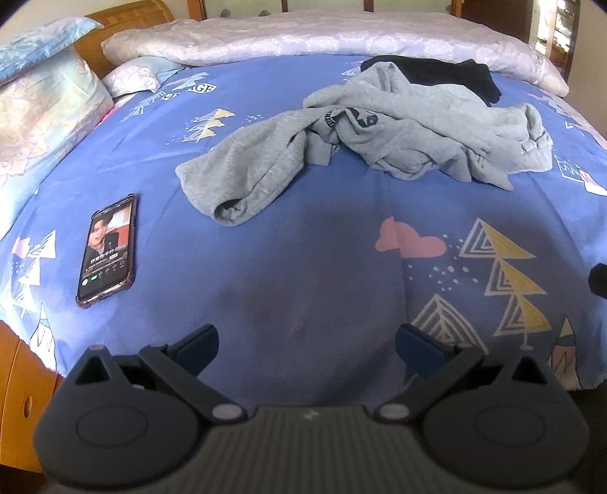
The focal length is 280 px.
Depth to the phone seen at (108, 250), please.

24.7 centimetres

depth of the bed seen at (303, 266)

23.0 centimetres

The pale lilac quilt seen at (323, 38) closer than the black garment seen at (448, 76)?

Nope

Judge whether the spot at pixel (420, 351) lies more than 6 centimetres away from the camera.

Yep

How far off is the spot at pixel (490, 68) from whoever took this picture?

64.3 centimetres

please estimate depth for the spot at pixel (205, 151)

37.0 centimetres

